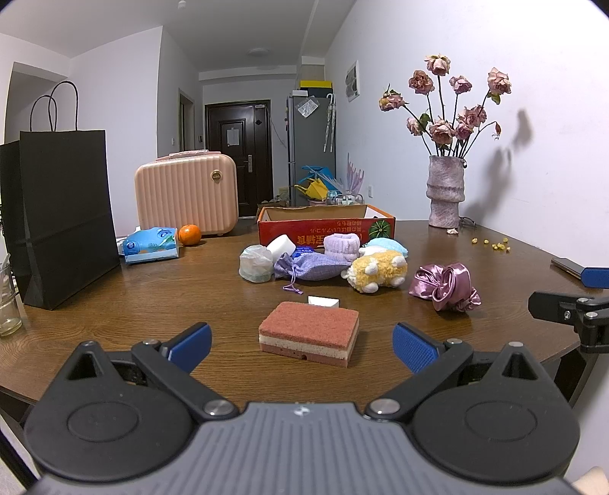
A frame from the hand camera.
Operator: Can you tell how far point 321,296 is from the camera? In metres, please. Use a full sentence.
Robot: Point 321,296 has a depth from the camera of 0.434 m.
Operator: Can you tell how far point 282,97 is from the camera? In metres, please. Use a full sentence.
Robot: Point 282,97 has a depth from the camera of 4.452 m.
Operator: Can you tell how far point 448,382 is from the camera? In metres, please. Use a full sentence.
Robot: Point 448,382 has a depth from the camera of 0.072 m.
